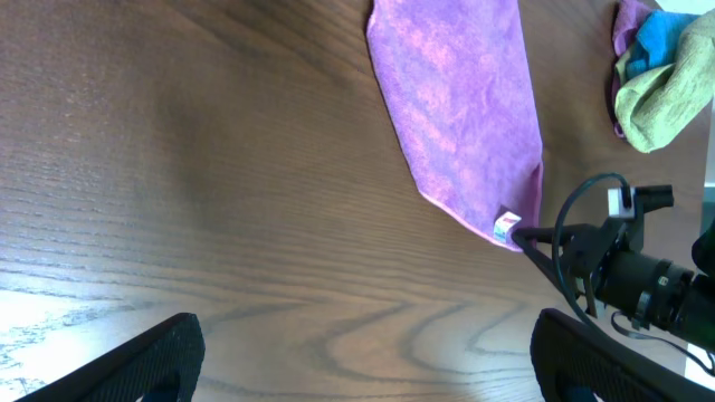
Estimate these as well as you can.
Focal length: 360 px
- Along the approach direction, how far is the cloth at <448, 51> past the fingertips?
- 31.4cm
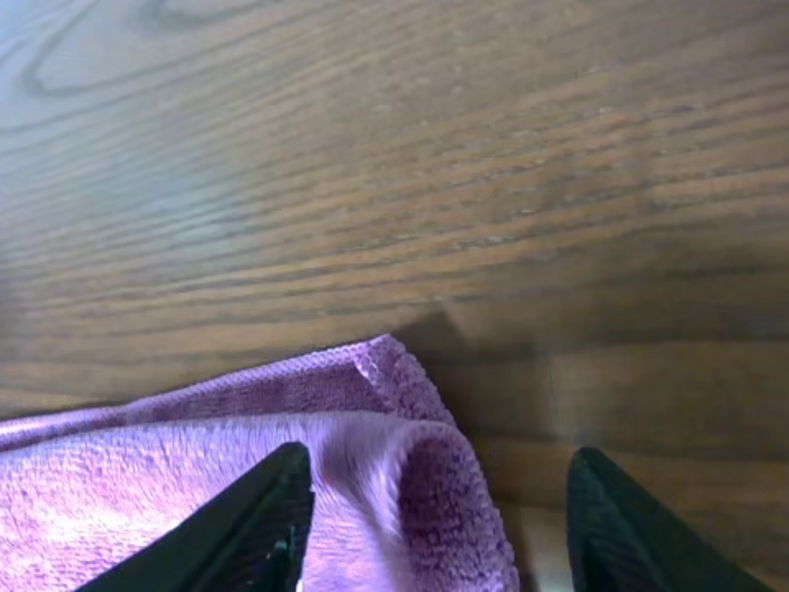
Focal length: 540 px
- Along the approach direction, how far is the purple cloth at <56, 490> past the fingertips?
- 4.2cm
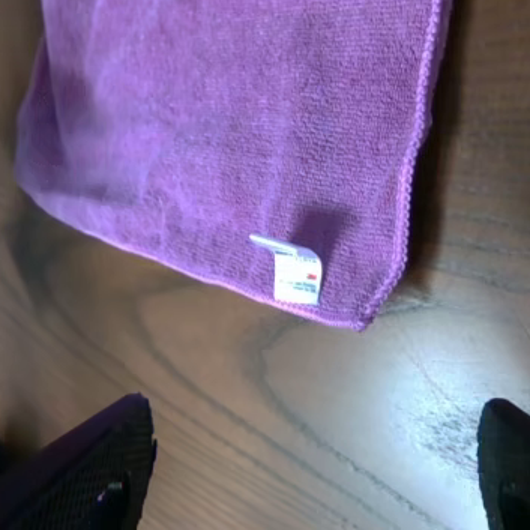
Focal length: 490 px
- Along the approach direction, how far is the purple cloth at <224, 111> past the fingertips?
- 15.9cm
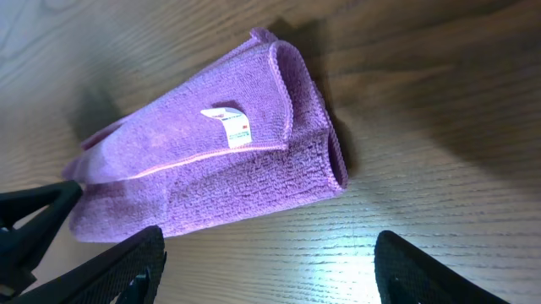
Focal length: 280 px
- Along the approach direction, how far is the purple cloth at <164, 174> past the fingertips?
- 12.9cm
